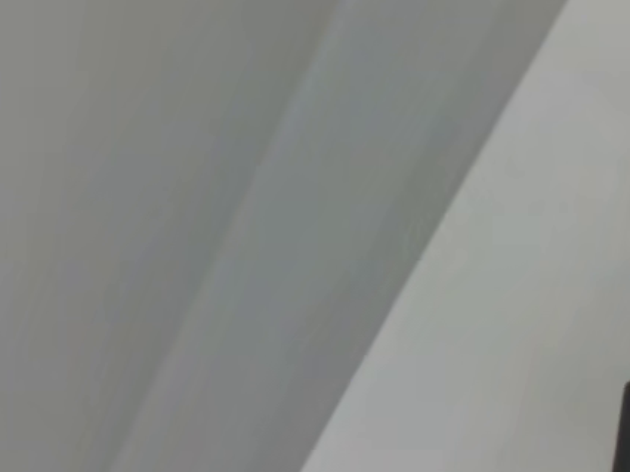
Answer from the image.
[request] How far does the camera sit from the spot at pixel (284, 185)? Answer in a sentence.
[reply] From the viewpoint of this photo, the spot at pixel (284, 185) is 0.316 m away.
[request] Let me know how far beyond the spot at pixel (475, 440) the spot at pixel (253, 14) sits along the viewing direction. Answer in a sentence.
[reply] Along the viewing axis, the spot at pixel (253, 14) lies beyond the spot at pixel (475, 440) by 0.050 m.
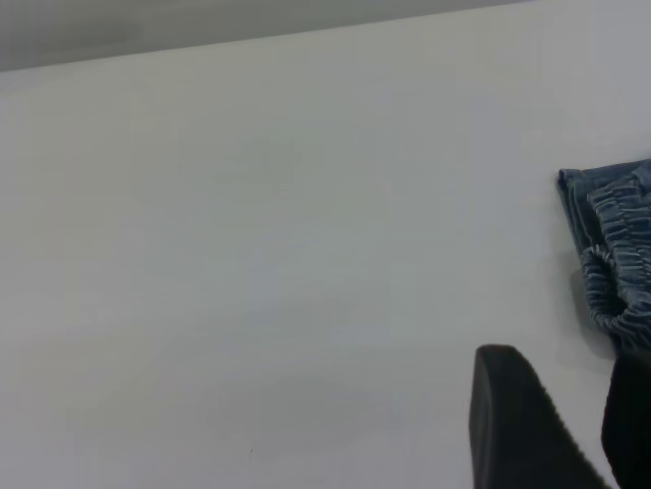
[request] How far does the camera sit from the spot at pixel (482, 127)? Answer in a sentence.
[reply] From the viewpoint of this photo, the spot at pixel (482, 127) is 0.605 m away.
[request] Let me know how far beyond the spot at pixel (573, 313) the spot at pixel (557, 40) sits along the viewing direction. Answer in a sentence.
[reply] Along the viewing axis, the spot at pixel (557, 40) lies beyond the spot at pixel (573, 313) by 0.203 m.
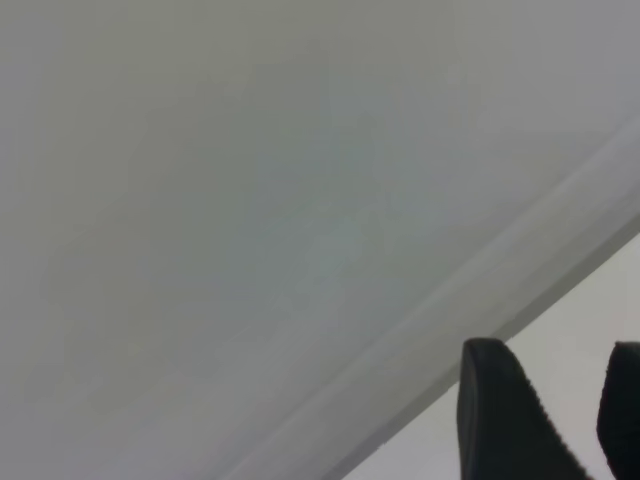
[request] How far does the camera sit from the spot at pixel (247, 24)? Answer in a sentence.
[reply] From the viewpoint of this photo, the spot at pixel (247, 24) is 0.342 m away.
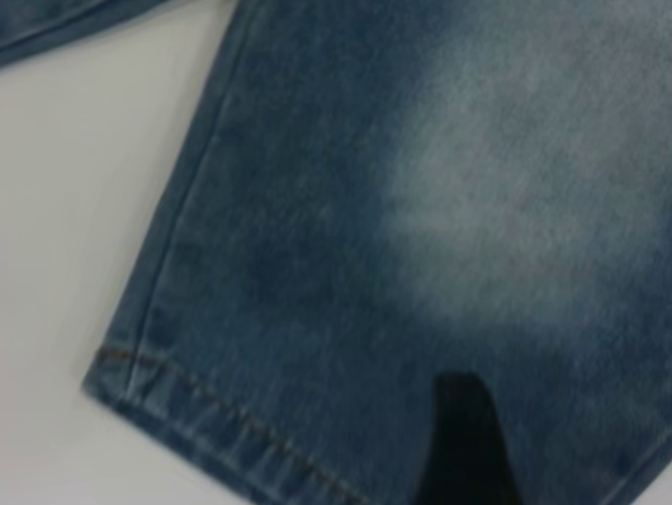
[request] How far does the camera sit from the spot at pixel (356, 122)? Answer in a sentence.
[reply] From the viewpoint of this photo, the spot at pixel (356, 122) is 0.278 m away.
